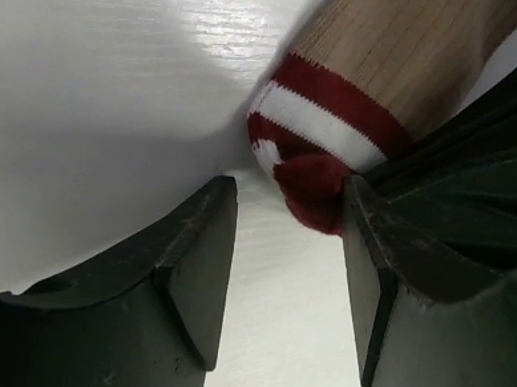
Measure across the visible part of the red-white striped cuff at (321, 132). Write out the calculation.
Real size ≈ 3.6 cm
Opposite edges: (280, 184), (357, 89)
Size in the image = √((357 - 280)² + (184 - 89)²) = 122 px
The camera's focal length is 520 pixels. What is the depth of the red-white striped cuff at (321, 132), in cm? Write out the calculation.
Distance = focal length · real size / size in the image = 520 · 3.6 / 122 = 15.3 cm
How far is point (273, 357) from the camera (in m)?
0.207
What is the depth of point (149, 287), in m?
0.092
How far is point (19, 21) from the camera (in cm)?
10.3
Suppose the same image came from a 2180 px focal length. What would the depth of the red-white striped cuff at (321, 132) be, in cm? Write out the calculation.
Distance = focal length · real size / size in the image = 2180 · 3.6 / 122 = 64.3 cm
